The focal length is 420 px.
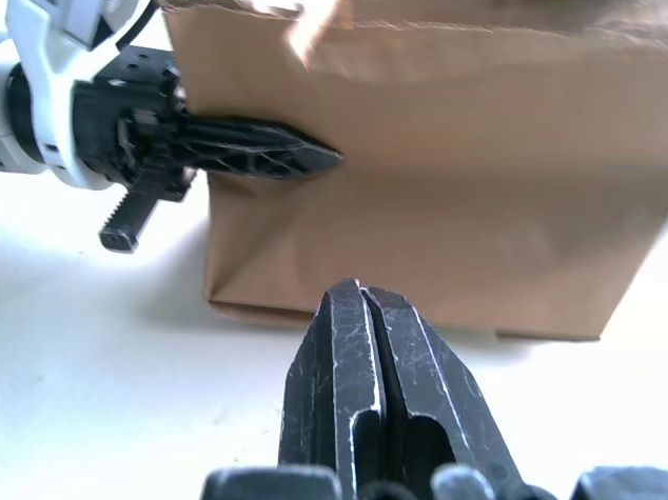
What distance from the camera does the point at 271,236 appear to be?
0.200m

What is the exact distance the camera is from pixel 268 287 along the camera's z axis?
21.0 centimetres

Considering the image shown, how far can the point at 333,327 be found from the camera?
7.2 cm

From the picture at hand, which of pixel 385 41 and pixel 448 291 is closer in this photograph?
pixel 385 41

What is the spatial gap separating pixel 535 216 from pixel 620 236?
1.63 inches

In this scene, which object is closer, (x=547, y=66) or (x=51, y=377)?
(x=547, y=66)

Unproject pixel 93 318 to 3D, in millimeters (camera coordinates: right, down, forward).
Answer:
(-127, 36, 216)

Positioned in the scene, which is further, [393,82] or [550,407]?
[550,407]

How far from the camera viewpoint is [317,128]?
0.163 meters

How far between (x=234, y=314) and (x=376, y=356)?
0.161m

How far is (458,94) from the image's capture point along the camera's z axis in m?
0.143

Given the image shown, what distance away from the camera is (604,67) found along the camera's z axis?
142 millimetres

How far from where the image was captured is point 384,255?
19.8 cm

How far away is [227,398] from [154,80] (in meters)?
0.149

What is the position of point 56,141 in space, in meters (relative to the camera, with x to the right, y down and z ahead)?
(-0.122, -0.048, 0.179)

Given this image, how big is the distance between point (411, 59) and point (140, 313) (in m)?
0.180

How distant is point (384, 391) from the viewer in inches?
2.46

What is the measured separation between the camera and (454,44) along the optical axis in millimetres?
137

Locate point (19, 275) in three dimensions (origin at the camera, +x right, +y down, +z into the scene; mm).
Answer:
(-175, 14, 226)

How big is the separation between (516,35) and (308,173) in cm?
8.8

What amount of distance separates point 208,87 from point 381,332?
0.449 ft
